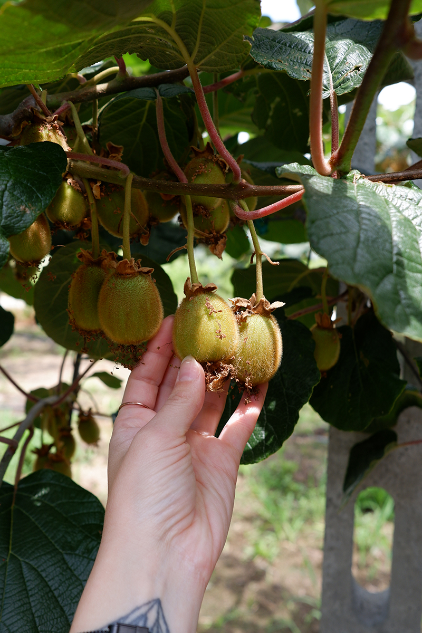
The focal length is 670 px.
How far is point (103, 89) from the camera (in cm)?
49.7
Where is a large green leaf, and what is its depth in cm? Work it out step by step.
Pixel: (280, 392)
Edges: (251, 463), (307, 329)
Apparent size = √((307 - 251)² + (463 - 329)²) = 145 px
Actual size ≈ 10.8 cm
Depth = focal length × actual size / apparent size = 670 × 10.8 / 145 = 49.9 cm
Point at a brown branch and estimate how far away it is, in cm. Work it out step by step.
Pixel: (185, 186)
Edges: (69, 171), (301, 190)
Apparent size = √((301 - 69)² + (190 - 171)²) = 233 px
Actual size ≈ 15.2 cm
Depth = focal length × actual size / apparent size = 670 × 15.2 / 233 = 43.7 cm
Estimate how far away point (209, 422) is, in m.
0.507
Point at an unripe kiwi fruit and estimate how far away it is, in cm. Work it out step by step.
Pixel: (130, 305)
Edges: (126, 259), (132, 344)
Apparent size = √((132 - 126)² + (344 - 259)²) = 85 px
Actual size ≈ 5.4 cm
Depth = focal length × actual size / apparent size = 670 × 5.4 / 85 = 42.6 cm
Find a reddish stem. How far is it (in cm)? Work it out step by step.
Pixel: (318, 91)
Edges: (318, 172), (319, 0)
Apparent size = √((319 - 318)² + (172 - 0)²) = 172 px
Actual size ≈ 9.4 cm
Depth = focal length × actual size / apparent size = 670 × 9.4 / 172 = 36.6 cm
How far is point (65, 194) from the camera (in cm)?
43.7
